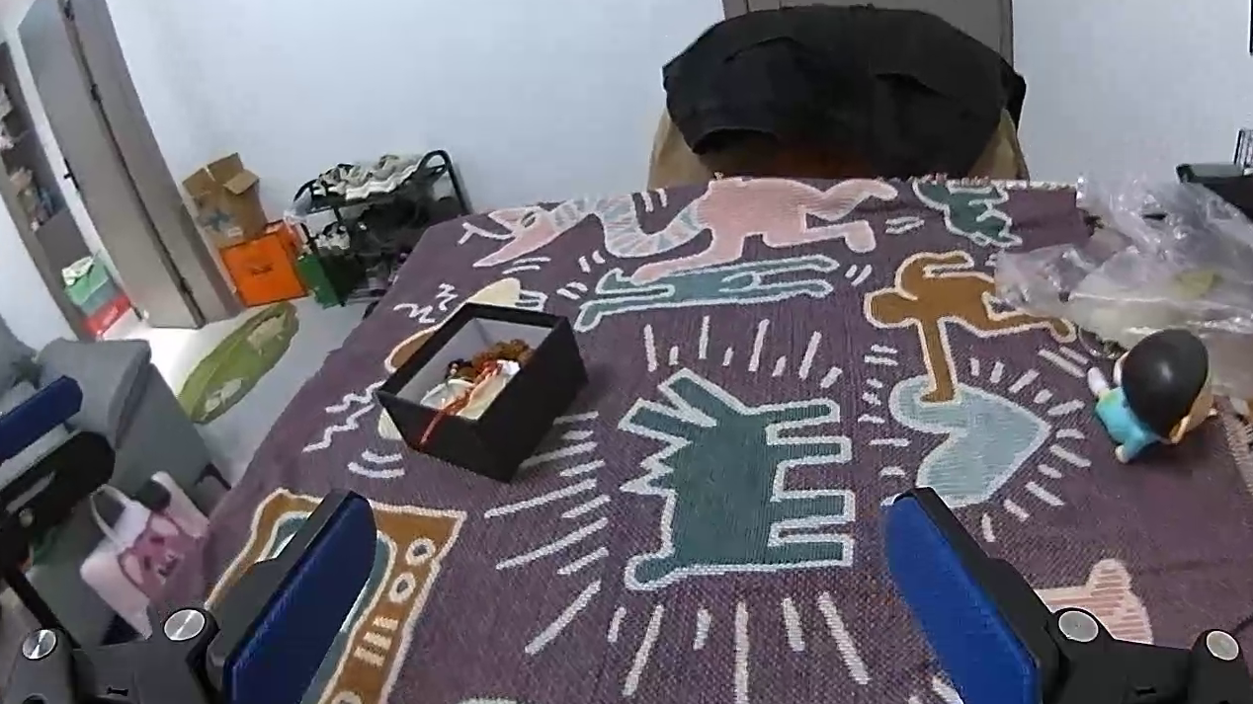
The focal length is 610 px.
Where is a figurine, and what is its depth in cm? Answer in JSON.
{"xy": [1142, 424], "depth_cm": 26.3}
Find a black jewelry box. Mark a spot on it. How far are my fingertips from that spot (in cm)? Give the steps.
Where the fingertips would meet: pixel (632, 488), depth ≈ 12.9 cm
Black jewelry box: pixel (489, 445), depth ≈ 38.3 cm
Ahead = object depth - fingertip depth = 38.3 - 12.9 = 25.4 cm
Right of the fingertips ≈ -9.1 cm
Down from the fingertips ≈ 4.4 cm
Total distance = √(ahead² + right² + down²) = √(25.4² + (-9.1)² + 4.4²) = 27.3 cm
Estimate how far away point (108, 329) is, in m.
2.671
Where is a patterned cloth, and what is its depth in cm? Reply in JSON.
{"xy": [654, 642], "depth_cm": 28.6}
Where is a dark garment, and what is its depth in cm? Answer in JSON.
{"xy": [906, 94], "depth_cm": 68.4}
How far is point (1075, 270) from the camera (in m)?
0.388
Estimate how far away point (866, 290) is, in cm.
48.9
